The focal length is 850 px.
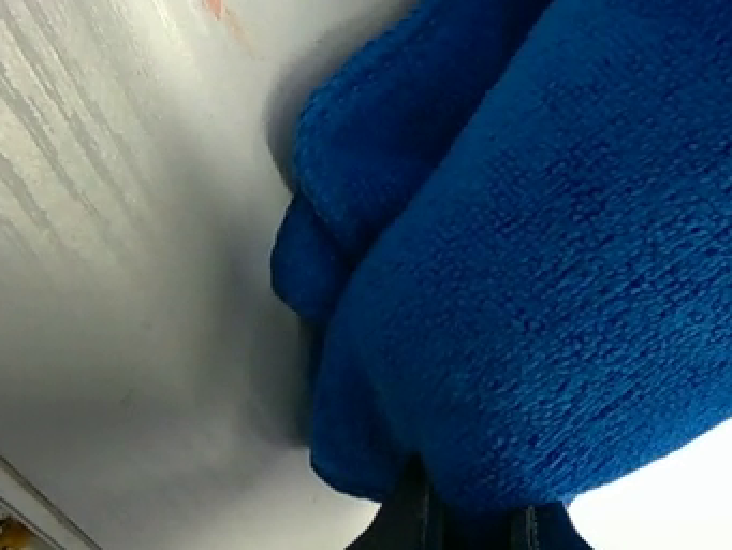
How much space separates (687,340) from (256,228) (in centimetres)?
6.4

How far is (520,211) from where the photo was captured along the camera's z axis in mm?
109

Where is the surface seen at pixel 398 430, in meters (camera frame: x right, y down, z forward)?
(0.005, 0.023, 0.121)

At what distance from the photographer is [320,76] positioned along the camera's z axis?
5.02 inches

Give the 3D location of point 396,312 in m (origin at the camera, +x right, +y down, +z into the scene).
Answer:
(0.004, 0.005, 0.117)

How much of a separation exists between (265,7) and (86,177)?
32 millimetres

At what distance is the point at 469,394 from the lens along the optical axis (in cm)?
11.0

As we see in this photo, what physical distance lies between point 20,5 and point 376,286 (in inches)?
2.06

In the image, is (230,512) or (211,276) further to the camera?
(230,512)

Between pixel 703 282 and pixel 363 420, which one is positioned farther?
pixel 363 420

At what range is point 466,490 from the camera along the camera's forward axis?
112 millimetres

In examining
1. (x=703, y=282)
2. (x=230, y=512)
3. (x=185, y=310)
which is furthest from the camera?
(x=230, y=512)

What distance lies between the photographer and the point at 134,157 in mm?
110

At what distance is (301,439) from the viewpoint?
15.3 cm

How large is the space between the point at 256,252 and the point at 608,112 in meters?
0.055

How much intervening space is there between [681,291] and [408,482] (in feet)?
0.159

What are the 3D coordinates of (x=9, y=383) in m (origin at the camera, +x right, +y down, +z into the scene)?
(-0.043, 0.014, 0.108)

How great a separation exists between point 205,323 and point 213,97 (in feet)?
0.106

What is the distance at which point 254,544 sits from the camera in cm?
15.5

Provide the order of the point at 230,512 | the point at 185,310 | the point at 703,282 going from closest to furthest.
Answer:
the point at 703,282
the point at 185,310
the point at 230,512

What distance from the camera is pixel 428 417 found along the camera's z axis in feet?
0.377

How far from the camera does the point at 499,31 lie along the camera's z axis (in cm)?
13.3

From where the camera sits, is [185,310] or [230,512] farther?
[230,512]
